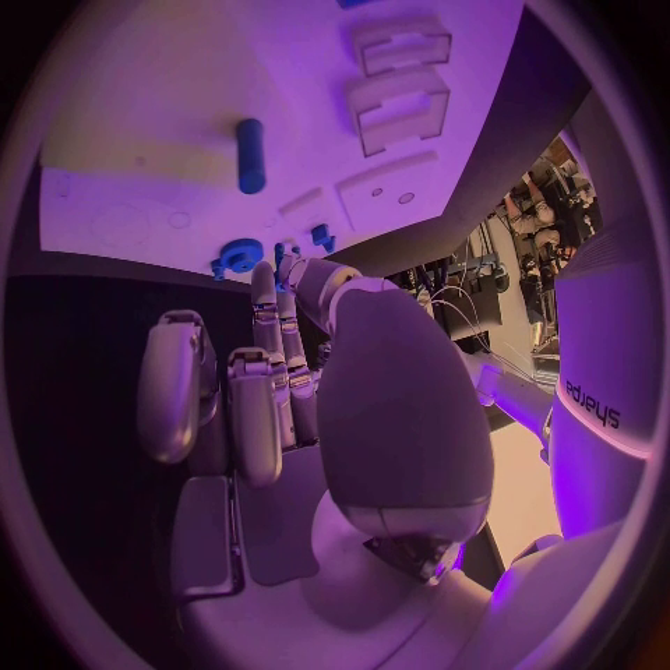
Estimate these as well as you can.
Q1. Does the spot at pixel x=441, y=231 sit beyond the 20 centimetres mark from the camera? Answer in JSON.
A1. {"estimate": true}

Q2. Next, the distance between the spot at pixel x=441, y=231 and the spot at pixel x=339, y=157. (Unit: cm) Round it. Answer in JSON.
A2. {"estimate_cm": 34}

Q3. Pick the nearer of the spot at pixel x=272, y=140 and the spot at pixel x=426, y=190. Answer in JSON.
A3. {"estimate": "spot at pixel x=272, y=140"}

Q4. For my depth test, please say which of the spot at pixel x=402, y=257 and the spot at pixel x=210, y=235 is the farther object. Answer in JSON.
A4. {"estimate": "spot at pixel x=402, y=257"}

